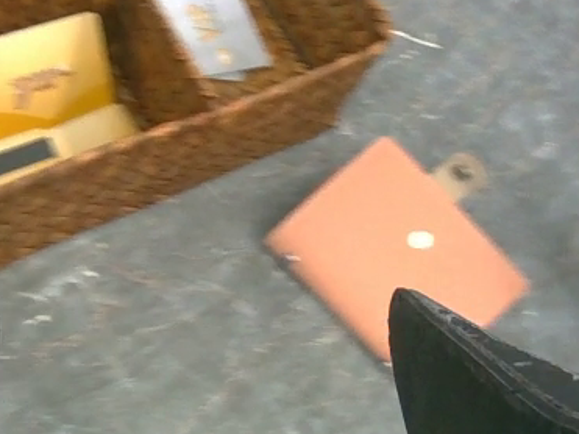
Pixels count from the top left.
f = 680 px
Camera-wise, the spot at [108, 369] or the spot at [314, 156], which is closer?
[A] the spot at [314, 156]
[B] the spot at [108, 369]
[B] the spot at [108, 369]
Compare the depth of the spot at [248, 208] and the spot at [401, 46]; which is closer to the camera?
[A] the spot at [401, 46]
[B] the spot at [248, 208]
[B] the spot at [248, 208]
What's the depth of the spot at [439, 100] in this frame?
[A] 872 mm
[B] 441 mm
[B] 441 mm
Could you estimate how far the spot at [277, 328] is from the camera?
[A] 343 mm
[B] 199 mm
[A] 343 mm
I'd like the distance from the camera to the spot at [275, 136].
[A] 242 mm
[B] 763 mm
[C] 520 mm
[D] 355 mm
[D] 355 mm
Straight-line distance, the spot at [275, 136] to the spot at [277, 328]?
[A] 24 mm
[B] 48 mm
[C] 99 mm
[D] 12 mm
[C] 99 mm
